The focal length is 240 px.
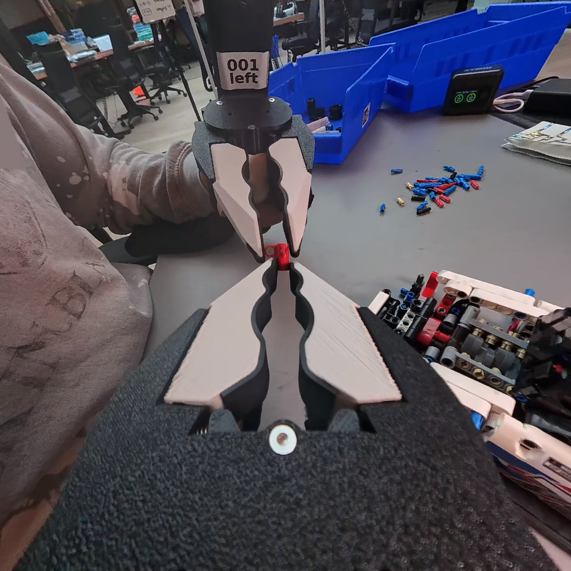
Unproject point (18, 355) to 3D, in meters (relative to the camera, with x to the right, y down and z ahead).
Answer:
(-0.175, 0.046, 0.157)

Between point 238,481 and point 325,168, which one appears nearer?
point 238,481

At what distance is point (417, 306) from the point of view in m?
0.184

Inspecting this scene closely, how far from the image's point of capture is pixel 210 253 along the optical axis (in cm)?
31.7

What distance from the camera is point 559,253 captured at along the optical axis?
22.3cm

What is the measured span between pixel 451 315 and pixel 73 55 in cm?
499.3

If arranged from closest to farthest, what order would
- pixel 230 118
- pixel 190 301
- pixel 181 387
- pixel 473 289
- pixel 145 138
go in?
pixel 181 387, pixel 473 289, pixel 230 118, pixel 190 301, pixel 145 138

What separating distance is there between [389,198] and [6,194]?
1.238 feet

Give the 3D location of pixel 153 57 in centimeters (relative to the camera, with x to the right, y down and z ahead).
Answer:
(-212.4, -366.8, 385.0)

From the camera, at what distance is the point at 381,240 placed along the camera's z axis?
0.275 m

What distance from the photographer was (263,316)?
0.102 m

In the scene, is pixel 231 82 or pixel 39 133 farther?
pixel 39 133

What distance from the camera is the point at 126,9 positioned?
154.44 inches

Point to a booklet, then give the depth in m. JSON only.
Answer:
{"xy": [540, 142], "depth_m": 0.313}

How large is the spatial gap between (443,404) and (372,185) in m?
0.347

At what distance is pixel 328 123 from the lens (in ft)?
1.613

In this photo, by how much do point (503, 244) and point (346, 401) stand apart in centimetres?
27.9

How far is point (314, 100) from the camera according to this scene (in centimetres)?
57.1
